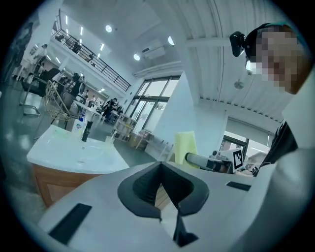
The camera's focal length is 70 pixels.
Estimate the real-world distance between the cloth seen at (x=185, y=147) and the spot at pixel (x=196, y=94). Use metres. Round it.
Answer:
2.34 metres
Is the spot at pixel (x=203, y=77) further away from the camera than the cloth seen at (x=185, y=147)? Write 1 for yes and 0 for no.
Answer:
1
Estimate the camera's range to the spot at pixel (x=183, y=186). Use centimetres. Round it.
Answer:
Roughly 6 centimetres from the viewpoint.
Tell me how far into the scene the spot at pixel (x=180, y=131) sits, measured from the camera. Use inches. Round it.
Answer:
The spot at pixel (x=180, y=131) sits about 99 inches away.
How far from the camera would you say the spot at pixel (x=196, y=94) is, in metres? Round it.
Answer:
That's 2.02 metres.
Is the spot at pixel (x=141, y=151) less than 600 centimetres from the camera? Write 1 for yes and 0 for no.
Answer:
1
